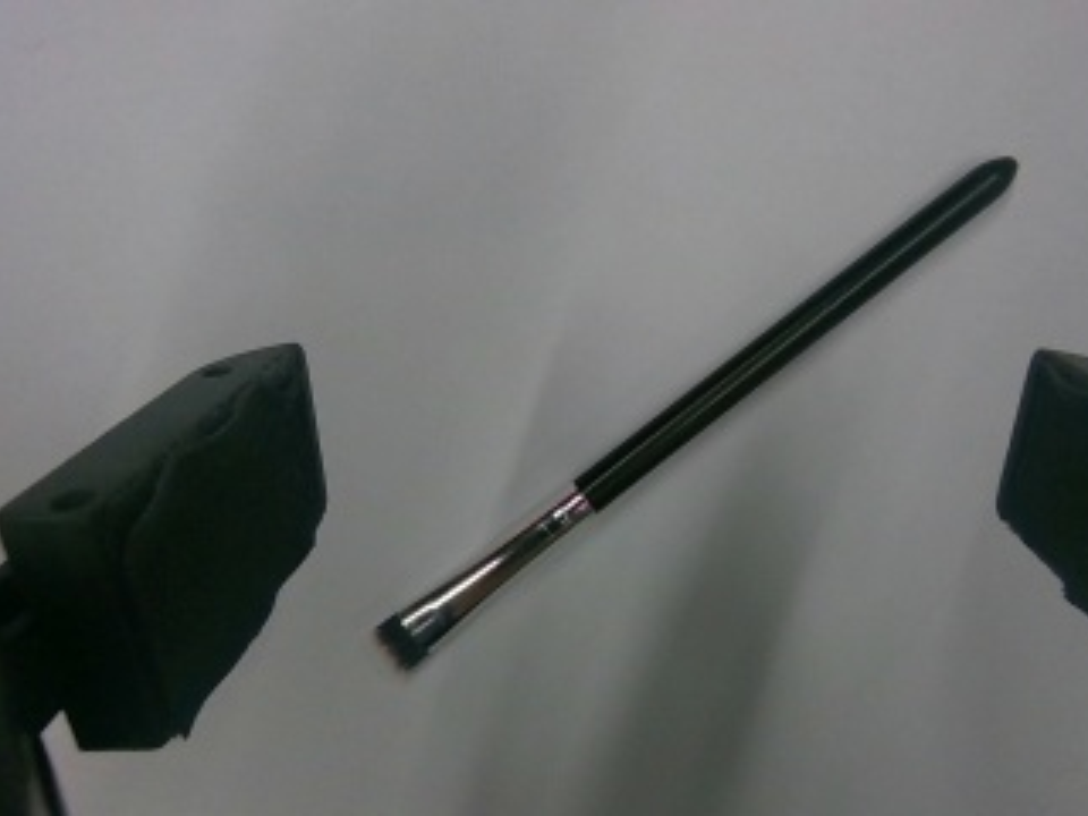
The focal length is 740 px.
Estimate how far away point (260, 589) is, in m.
0.073
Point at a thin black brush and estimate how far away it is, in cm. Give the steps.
Pixel: (739, 365)
Opposite edges: (388, 652), (1007, 157)
Size in the image = √((1007 - 388)² + (652 - 157)²) = 793 px
Physical size ≈ 15.1 cm
Distance = focal length · physical size / size in the image = 740 · 15.1 / 793 = 14.1 cm
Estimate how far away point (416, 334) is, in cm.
14.2
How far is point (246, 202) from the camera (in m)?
0.143
